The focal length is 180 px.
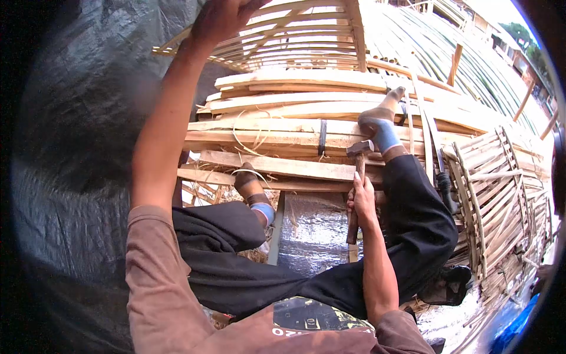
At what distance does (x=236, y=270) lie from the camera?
0.311 m

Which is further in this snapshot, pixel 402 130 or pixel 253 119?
pixel 253 119

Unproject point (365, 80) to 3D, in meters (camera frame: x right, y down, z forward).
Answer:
(0.304, -0.376, 0.614)

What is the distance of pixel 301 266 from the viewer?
565 mm

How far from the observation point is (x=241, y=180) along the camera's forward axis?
600mm

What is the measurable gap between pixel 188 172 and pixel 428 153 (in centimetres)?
90.7

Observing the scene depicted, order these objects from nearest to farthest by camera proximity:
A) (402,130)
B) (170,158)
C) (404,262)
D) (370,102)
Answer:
(170,158), (404,262), (402,130), (370,102)

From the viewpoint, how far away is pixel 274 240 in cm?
63.0

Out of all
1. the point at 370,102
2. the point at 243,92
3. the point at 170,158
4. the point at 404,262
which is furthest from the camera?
the point at 243,92

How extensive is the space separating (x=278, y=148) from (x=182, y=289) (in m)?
0.538

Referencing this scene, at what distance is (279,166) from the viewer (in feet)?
1.991

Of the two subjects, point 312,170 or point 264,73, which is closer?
point 312,170

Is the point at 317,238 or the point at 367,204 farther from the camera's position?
the point at 317,238

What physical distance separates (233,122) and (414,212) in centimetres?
68.7

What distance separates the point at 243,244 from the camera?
39.2 cm

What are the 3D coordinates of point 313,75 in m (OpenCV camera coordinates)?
(0.096, -0.399, 0.656)

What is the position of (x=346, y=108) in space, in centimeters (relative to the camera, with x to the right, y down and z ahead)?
(20.4, -23.5, 59.7)

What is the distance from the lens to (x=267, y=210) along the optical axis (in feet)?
1.913

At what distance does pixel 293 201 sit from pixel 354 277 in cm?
34.3

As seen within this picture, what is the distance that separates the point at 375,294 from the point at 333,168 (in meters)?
0.400

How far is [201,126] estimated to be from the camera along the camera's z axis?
2.300 feet

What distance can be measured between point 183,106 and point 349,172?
0.497m

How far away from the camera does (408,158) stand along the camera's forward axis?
1.392 feet
